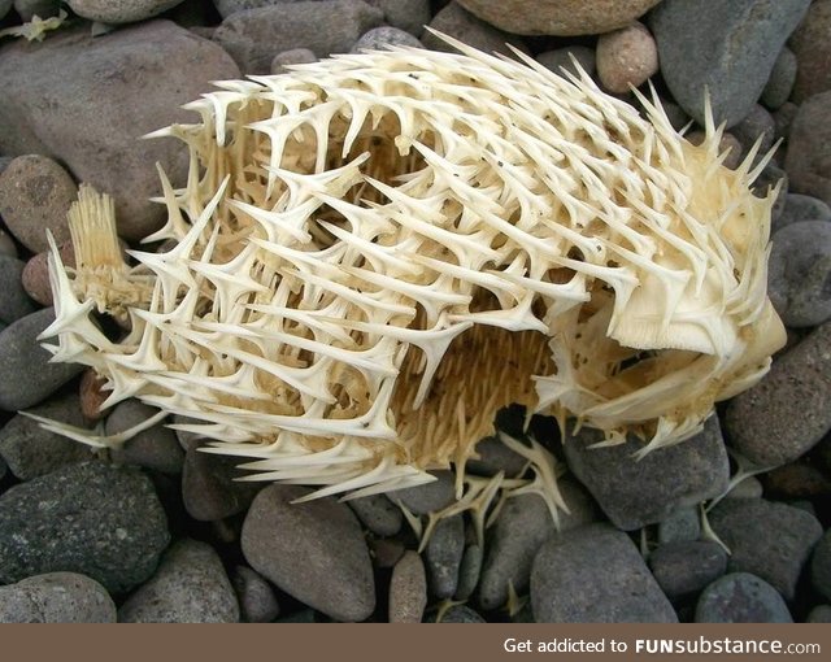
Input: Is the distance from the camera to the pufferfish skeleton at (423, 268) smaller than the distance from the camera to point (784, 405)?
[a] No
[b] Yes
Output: b
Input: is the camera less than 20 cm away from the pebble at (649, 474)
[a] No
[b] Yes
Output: a
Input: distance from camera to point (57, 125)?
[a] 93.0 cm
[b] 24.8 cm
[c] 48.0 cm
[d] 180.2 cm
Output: c
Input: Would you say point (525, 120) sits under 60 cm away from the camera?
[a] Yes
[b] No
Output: a
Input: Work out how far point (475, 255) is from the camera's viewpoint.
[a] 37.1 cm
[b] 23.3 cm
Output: a
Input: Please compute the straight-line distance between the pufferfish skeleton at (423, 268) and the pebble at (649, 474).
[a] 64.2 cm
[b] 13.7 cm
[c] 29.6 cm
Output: b
